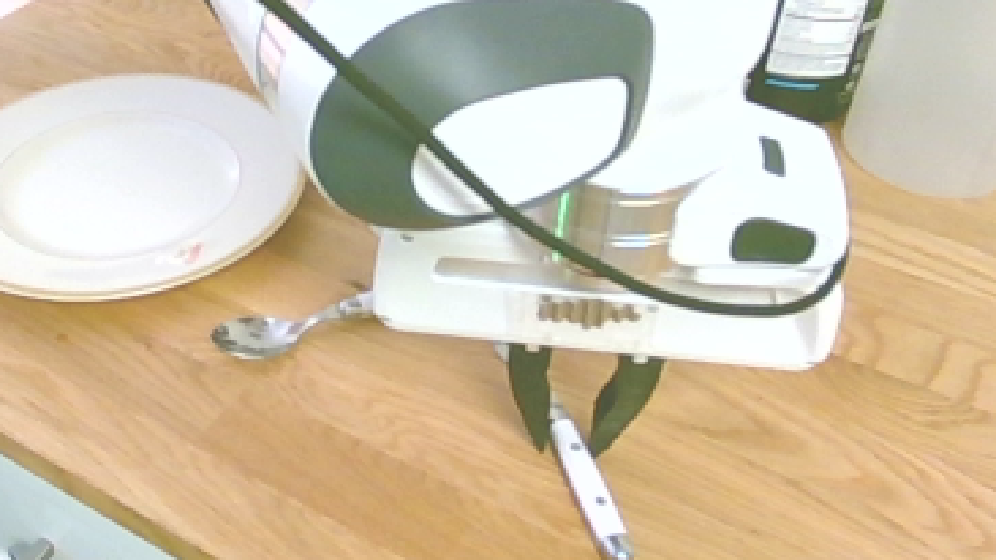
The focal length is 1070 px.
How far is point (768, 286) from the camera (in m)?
0.433
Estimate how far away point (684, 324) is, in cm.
45.4
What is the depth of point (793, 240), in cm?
39.1
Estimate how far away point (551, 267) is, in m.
0.449
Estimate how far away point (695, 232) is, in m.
0.389
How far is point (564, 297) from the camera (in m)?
0.457
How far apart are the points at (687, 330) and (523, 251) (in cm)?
8.0
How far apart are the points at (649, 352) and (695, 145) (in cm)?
13.3
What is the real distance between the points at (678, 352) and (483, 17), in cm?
23.2
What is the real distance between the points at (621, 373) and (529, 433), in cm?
6.8
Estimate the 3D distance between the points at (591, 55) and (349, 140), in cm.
7.2
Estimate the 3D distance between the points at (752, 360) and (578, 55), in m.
0.221
